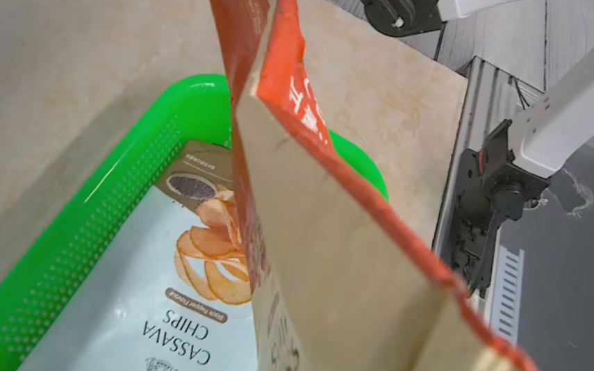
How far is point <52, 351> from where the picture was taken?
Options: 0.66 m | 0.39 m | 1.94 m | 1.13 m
0.39 m
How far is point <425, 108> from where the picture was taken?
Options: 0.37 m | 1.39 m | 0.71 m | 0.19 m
0.71 m
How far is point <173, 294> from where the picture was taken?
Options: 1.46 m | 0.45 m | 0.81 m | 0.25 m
0.45 m
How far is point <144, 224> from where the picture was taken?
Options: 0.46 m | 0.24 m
0.46 m
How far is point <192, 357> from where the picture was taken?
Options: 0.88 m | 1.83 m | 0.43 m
0.43 m
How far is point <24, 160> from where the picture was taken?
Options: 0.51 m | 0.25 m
0.51 m
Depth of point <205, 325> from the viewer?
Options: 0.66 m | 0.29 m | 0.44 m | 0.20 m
0.44 m
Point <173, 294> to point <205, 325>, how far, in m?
0.04 m
